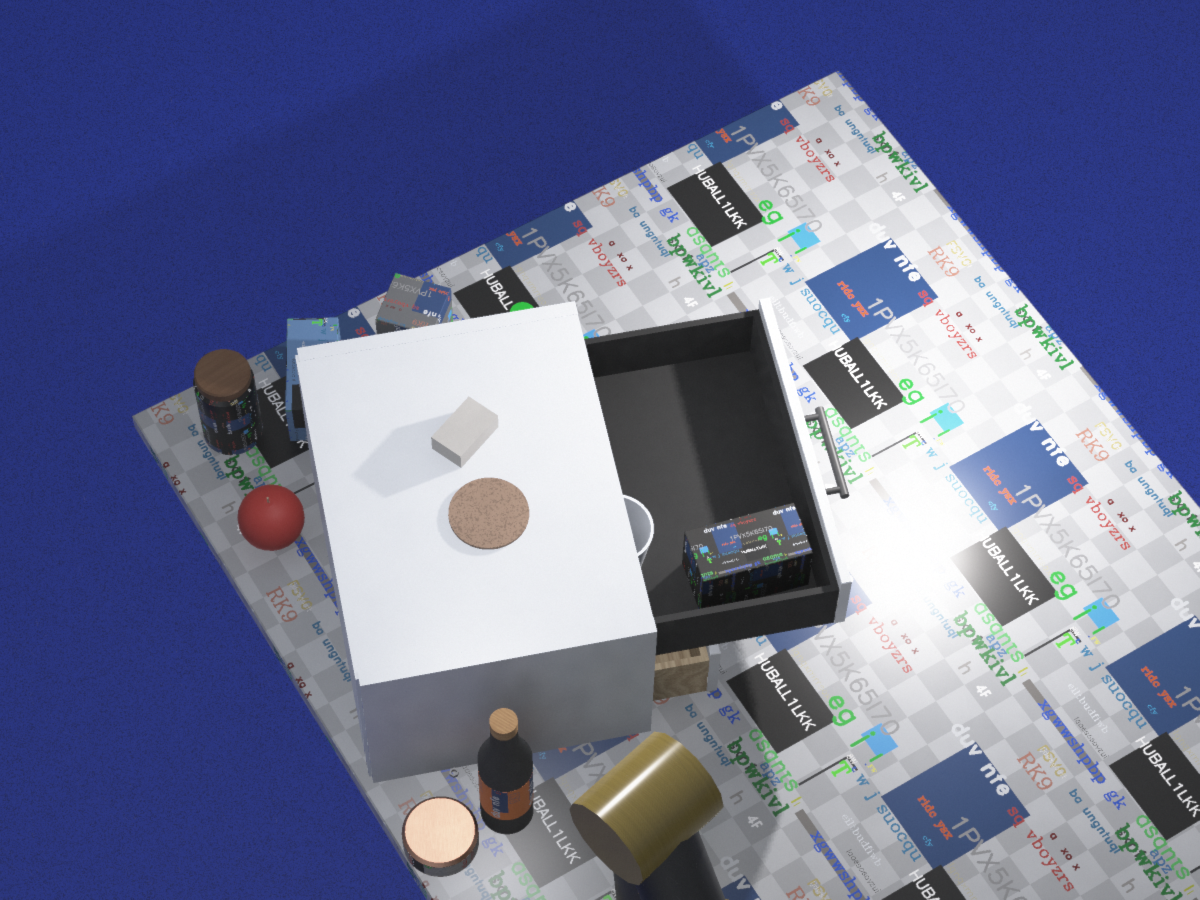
**Question:** depth of the jar @ (227, 402)
No need to be exact. Say it as you would aloud.
**Answer:** Three hundred thirty-four centimetres

**Question:** How far into the scene is the point at (700, 497), counting from the camera? No need to be exact. Say it as you would aloud.
**Answer:** Three hundred twenty-six centimetres

**Question:** Please tell me the depth of the can @ (440, 836) as seen from the camera. No need to be exact. Say it as you would aloud.
**Answer:** Three hundred fifteen centimetres

**Question:** what depth is the block @ (464, 432) at
No need to be exact. Say it as you would aloud.
**Answer:** Three hundred fourteen centimetres

